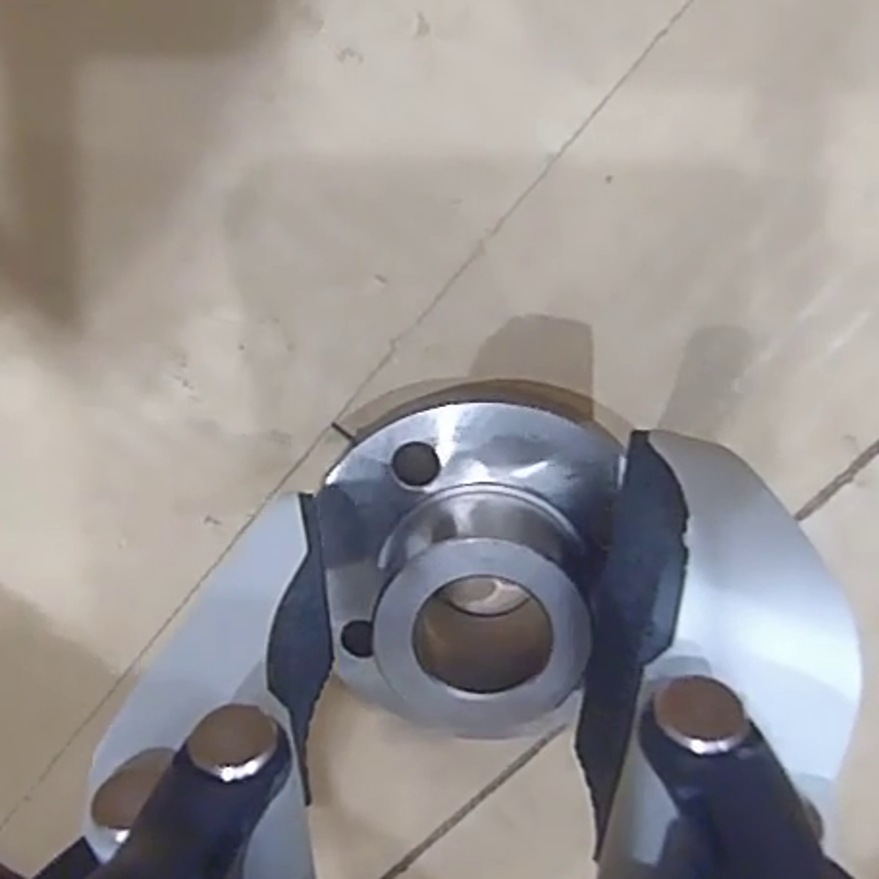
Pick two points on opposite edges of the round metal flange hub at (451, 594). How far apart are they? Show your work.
Physical size: about 4.8 cm
Edge pixels: (429, 728), (485, 395)
Size in pixels = sqrt((485 - 429)^2 + (728 - 395)^2) = 338 px
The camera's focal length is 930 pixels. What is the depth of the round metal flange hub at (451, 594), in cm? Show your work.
Depth = focal length * physical size / size in pixels = 930 * 4.8 / 338 = 13.2 cm
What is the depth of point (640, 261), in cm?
12.1
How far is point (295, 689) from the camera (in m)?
0.107
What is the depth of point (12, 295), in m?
0.127
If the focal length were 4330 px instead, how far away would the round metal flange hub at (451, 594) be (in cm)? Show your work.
Depth = focal length * physical size / size in pixels = 4330 * 4.8 / 338 = 61.5 cm
